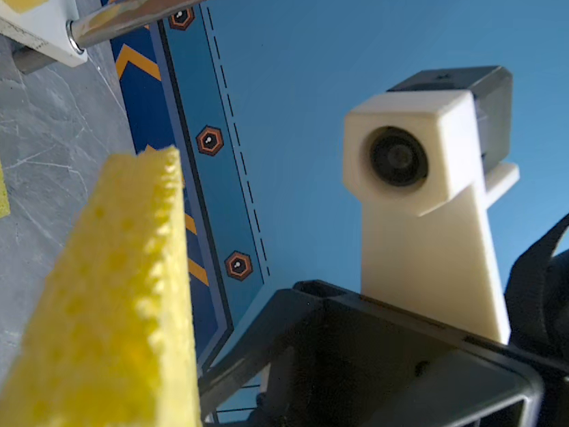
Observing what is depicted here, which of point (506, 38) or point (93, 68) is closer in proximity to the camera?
point (93, 68)

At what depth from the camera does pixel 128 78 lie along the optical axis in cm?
73.3

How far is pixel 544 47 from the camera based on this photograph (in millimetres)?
724

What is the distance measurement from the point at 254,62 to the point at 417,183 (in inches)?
24.52

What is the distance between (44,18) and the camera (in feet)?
1.162

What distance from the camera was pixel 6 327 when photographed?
31.6 centimetres

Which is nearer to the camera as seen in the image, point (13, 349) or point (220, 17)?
point (13, 349)

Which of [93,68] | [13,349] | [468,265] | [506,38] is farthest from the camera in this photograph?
[506,38]

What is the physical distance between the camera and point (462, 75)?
0.175 meters

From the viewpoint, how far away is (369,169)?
16.9 centimetres

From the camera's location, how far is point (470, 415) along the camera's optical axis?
0.458 feet

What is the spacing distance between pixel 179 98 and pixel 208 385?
0.663 metres

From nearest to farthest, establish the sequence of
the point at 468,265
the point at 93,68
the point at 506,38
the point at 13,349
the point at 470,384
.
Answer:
the point at 470,384
the point at 468,265
the point at 13,349
the point at 93,68
the point at 506,38

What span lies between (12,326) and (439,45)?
65.0 centimetres

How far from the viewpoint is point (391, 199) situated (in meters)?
0.167

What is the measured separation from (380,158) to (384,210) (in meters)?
0.022

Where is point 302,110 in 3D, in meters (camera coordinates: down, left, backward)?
(-0.146, -0.017, -0.744)

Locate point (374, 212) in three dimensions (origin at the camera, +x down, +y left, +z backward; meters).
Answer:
(0.000, -0.029, -0.185)

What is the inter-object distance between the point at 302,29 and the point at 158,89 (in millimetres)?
235

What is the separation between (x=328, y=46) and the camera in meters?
0.735

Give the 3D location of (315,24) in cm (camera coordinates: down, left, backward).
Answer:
(-26.1, -3.5, -73.4)

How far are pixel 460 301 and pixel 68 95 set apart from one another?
0.474 metres

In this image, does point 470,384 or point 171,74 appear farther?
point 171,74
